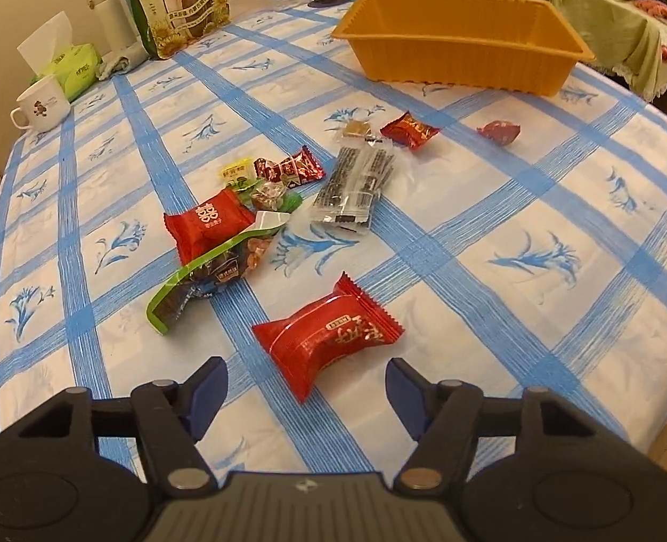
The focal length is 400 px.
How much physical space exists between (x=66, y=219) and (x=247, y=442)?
32.1cm

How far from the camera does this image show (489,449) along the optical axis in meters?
0.17

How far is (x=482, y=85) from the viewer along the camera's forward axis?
1.220 feet

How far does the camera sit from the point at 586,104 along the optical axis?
1.121 feet

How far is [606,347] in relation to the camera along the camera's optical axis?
0.19 m

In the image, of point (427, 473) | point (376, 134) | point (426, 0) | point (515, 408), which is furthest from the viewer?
point (426, 0)

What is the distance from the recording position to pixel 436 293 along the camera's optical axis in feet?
0.77

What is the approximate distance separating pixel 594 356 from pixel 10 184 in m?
0.72

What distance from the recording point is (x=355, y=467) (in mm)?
179

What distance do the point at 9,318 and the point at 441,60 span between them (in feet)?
1.61

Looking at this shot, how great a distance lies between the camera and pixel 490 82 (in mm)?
365

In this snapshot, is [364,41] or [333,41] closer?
[364,41]

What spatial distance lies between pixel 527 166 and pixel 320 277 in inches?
7.66

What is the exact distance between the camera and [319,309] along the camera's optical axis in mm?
205

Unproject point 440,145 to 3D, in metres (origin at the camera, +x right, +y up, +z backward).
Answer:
(0.092, 0.107, -0.321)

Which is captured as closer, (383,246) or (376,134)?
(383,246)

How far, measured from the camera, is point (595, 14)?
1.28m

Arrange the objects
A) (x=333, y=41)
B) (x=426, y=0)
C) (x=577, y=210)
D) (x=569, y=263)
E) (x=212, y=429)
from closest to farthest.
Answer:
1. (x=212, y=429)
2. (x=569, y=263)
3. (x=577, y=210)
4. (x=426, y=0)
5. (x=333, y=41)

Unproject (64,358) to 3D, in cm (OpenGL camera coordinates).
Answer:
(-20.0, -6.7, -24.3)

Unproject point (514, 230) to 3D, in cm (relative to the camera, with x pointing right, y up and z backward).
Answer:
(12.5, 2.8, -25.3)

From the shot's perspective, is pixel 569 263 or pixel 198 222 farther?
pixel 198 222

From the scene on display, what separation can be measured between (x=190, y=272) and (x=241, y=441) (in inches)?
4.12

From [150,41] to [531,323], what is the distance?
28.70 inches
